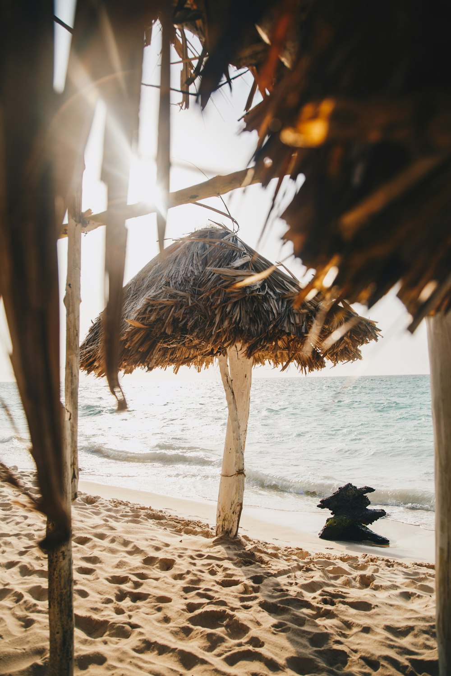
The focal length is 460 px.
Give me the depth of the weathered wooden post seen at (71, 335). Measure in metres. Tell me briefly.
I'd say 3.433 metres.
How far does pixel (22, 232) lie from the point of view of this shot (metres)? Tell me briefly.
Estimated at 0.921 metres.
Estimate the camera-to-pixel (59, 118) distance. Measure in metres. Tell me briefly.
Approximately 0.929 metres.
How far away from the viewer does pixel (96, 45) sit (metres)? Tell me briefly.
0.938 metres from the camera.
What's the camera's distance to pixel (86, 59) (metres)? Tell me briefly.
Maybe 0.942 metres.
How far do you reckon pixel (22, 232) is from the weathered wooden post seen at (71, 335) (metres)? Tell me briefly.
I'd say 2.626 metres.
